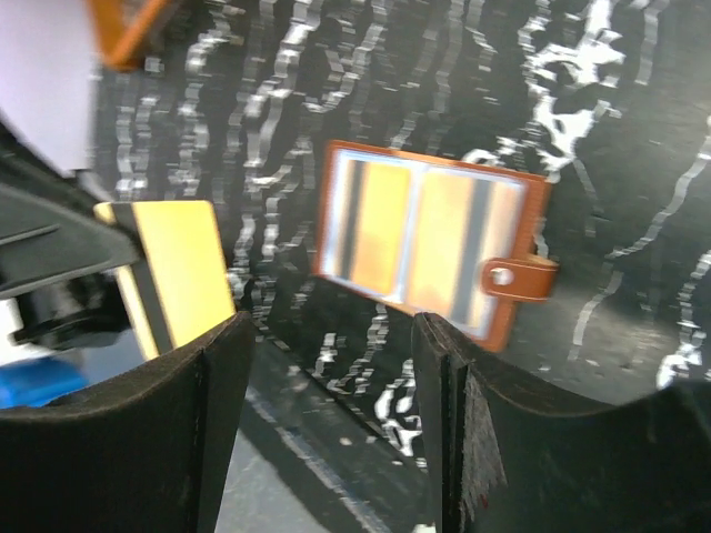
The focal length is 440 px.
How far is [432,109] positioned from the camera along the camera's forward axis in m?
0.27

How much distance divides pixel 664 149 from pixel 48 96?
70.9 centimetres

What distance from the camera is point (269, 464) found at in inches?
16.88

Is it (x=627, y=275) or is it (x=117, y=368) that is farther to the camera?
(x=117, y=368)

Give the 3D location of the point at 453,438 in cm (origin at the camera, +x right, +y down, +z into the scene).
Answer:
(2.2, 3.8, 9.9)

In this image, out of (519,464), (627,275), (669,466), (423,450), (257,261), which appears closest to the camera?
(669,466)

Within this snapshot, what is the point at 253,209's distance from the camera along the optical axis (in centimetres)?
39.8

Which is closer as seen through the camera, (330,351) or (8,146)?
(8,146)

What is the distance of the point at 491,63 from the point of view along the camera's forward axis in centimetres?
24.6

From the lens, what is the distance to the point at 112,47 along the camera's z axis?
1.584 feet

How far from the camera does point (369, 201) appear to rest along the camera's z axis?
301 millimetres

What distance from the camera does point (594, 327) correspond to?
227 millimetres

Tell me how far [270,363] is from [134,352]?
0.30 metres

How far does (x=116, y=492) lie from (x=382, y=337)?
0.869 ft

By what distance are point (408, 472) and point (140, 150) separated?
468mm

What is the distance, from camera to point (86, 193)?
0.20 m

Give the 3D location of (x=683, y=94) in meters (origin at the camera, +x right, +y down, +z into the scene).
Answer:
(0.146, -0.079, 0.193)
